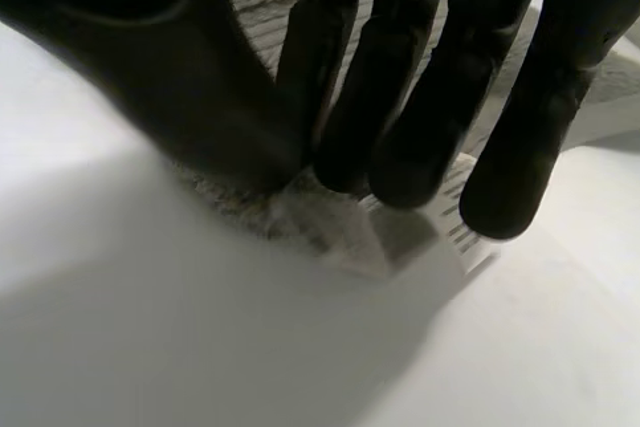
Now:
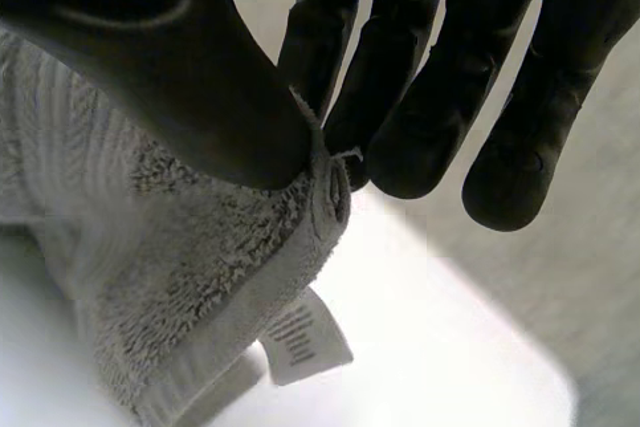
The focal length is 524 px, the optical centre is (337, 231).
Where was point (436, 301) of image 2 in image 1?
out of view
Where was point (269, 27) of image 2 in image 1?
out of view
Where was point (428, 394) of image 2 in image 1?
out of view
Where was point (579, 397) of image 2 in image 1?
out of view
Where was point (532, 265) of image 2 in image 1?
out of view
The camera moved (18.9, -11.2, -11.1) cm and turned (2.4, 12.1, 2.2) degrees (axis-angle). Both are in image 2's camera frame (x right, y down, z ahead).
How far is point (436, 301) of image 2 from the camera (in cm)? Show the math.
In image 1: out of view, so can't triangulate
Depth by eye ≈ 66.7 cm
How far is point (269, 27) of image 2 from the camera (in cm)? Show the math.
In image 1: out of view, so can't triangulate
Depth by eye ≈ 80.9 cm
